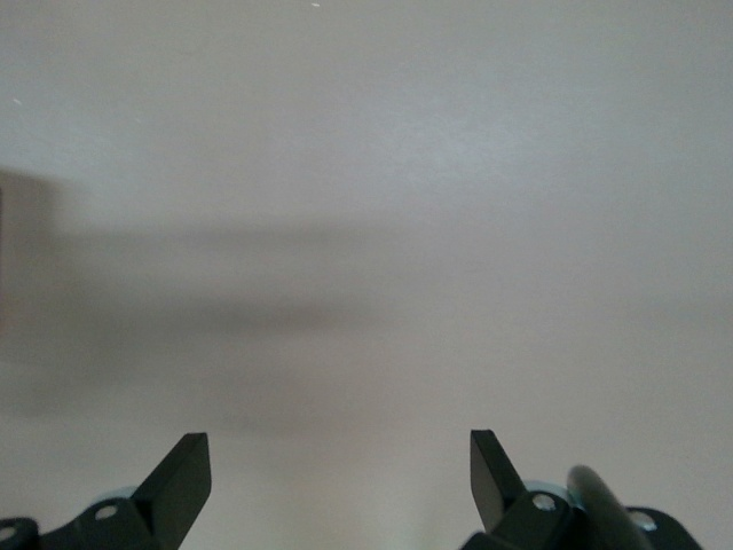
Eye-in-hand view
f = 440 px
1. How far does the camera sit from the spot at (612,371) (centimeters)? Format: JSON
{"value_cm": 55}
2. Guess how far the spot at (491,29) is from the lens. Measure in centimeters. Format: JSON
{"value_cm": 48}
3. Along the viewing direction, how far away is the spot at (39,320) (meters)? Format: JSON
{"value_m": 0.56}
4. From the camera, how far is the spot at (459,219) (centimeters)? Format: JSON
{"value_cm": 52}
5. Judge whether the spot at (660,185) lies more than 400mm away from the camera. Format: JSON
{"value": true}
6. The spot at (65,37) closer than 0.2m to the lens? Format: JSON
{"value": false}
